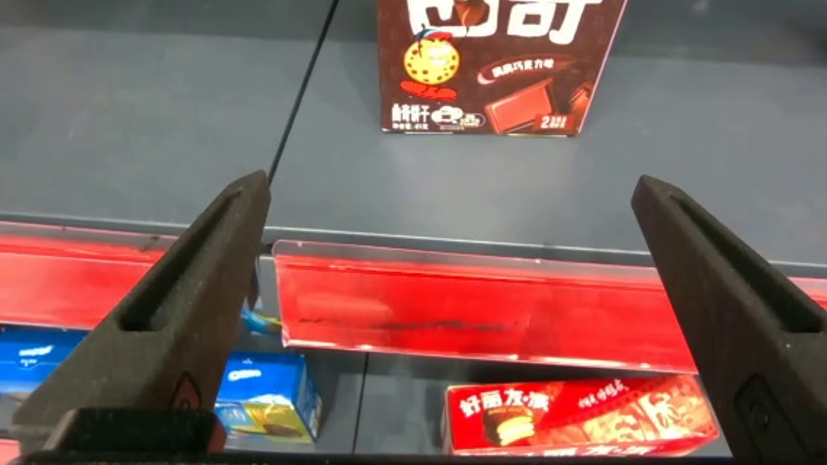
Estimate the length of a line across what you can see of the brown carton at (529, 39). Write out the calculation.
Physical size: about 9.1 cm
Edge pixels: (378, 39), (612, 39)
Size in the image = 612 - 378 = 234 px
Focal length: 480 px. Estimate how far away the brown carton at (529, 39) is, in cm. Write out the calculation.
Depth = focal length * physical size / size in the image = 480 * 9.1 / 234 = 18.7 cm
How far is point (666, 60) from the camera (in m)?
0.259
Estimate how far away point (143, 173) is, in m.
0.206
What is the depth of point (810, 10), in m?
0.294
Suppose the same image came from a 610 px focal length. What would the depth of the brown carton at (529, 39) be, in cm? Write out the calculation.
Depth = focal length * physical size / size in the image = 610 * 9.1 / 234 = 23.7 cm
